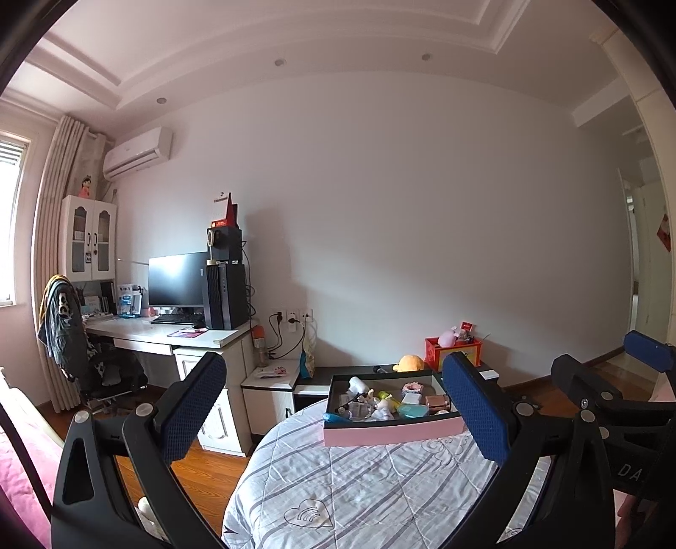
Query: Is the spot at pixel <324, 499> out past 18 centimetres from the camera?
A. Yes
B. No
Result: A
